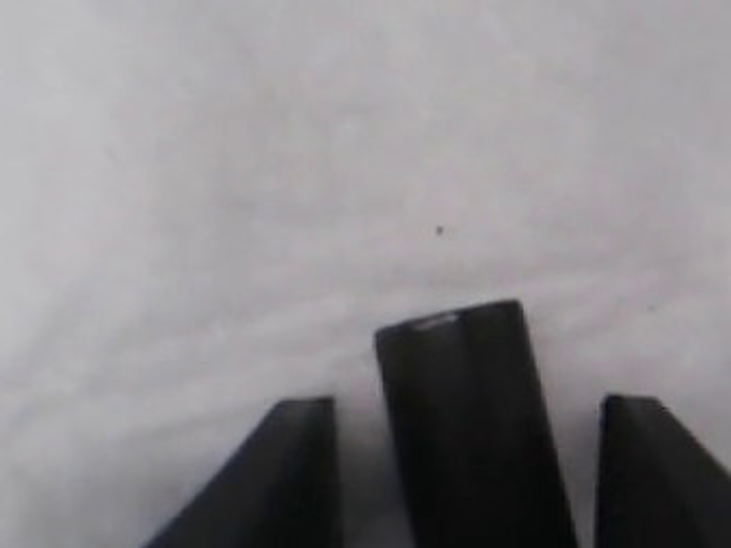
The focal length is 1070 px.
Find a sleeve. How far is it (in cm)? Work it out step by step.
Location: (481, 501)
Edges: (403, 489), (557, 455)
Size in pixels = sqrt((557 - 403)^2 + (489 - 455)^2) = 158 px
Real size ≈ 1.7 cm
Distance from the camera = focal length * real size / size in pixels = 1070 * 1.7 / 158 = 11.5 cm
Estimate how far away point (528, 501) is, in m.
0.109
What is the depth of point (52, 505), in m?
0.110
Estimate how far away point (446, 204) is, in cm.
12.3
